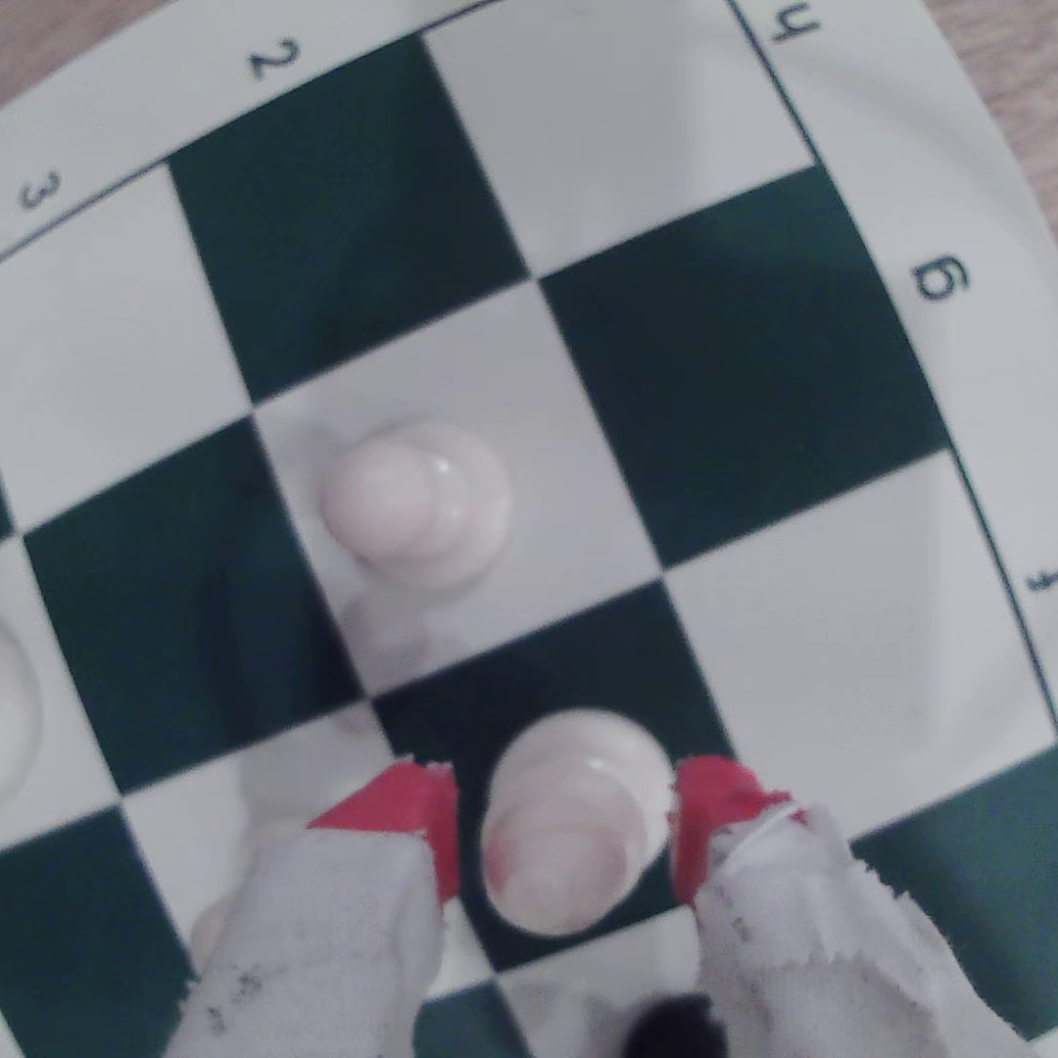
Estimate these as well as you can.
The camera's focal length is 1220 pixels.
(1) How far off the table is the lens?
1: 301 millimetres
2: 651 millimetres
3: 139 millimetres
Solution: 3
